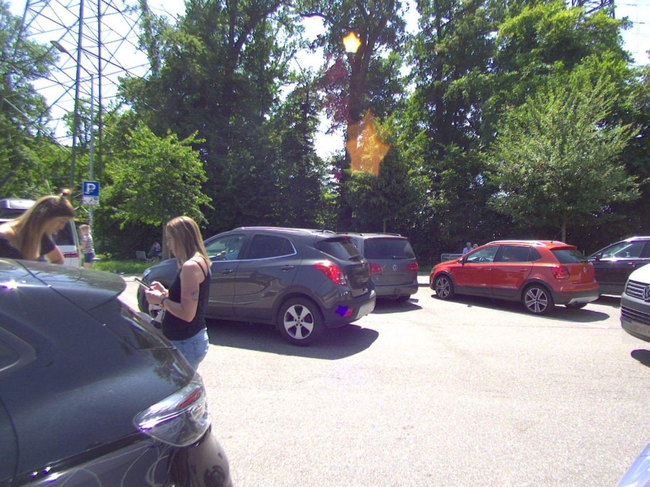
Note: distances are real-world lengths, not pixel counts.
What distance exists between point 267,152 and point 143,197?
1386 cm

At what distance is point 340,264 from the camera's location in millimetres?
5782

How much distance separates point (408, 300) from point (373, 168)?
9814mm

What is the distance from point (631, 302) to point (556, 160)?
11.9 meters

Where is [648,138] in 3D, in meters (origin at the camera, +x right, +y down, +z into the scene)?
(17.35, -5.40, 21.25)

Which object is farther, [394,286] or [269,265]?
[394,286]

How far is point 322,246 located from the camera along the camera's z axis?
5.89m

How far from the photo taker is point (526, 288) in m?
8.51

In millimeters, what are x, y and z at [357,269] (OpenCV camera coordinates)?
(474, 368, 5946)

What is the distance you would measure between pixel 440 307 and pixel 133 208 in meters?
14.3

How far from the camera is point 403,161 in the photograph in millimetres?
17567

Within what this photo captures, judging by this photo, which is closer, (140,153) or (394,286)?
(394,286)

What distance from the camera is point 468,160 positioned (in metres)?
24.8

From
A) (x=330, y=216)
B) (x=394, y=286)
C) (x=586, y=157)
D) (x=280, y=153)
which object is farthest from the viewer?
(x=330, y=216)

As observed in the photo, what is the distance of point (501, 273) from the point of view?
8.89 metres

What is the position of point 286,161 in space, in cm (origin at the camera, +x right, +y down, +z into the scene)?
(-245, -510, 2621)

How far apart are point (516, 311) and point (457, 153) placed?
61.4ft

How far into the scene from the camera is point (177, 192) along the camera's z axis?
58.2 feet

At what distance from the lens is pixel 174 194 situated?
17727mm

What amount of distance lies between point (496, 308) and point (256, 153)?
969 inches

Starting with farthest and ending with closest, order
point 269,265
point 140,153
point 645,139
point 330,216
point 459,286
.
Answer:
1. point 330,216
2. point 645,139
3. point 140,153
4. point 459,286
5. point 269,265

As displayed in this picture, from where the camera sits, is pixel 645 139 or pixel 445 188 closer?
pixel 645 139

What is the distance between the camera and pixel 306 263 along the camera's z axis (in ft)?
19.0
